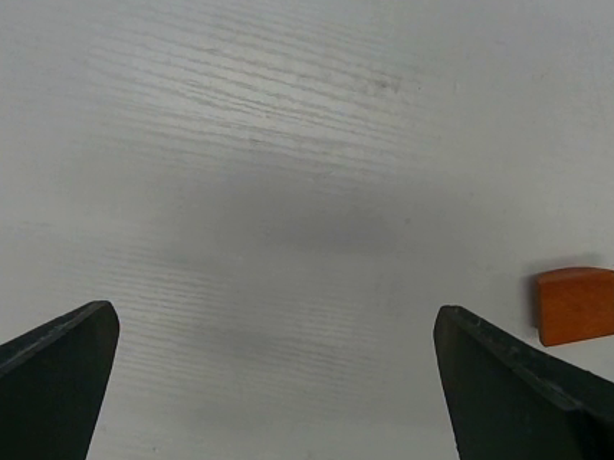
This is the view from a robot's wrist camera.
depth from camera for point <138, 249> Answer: Around 24.3 centimeters.
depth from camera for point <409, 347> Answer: Its depth is about 26.0 centimeters.
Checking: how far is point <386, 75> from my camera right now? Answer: Point <386, 75> sits about 24.2 centimeters away.
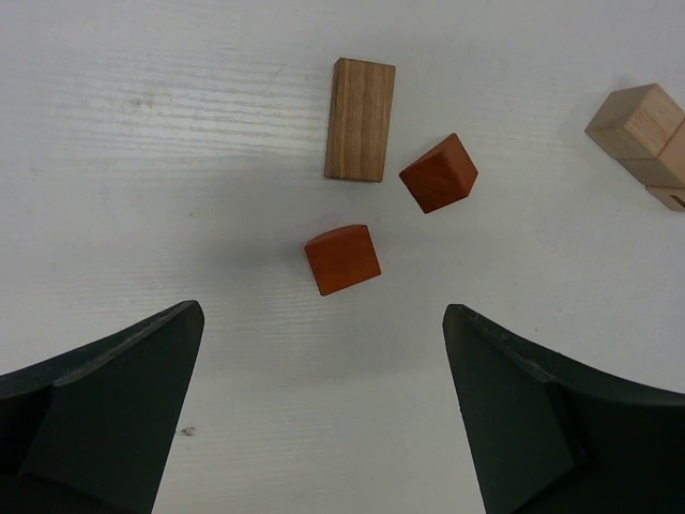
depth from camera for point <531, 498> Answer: Around 8.3 centimeters.
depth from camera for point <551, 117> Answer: Its depth is about 24.8 centimeters.
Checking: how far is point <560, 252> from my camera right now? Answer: Point <560, 252> sits about 27.0 centimeters away.
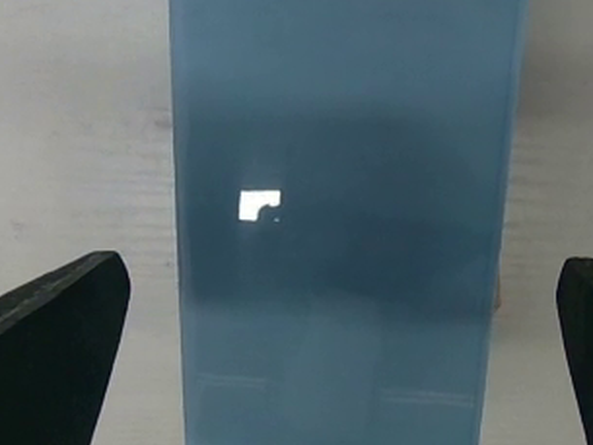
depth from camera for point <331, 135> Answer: Around 15.3 centimeters.
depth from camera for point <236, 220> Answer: Its depth is about 16.2 centimeters.
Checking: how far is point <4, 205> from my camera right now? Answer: Point <4, 205> sits about 25.0 centimeters away.
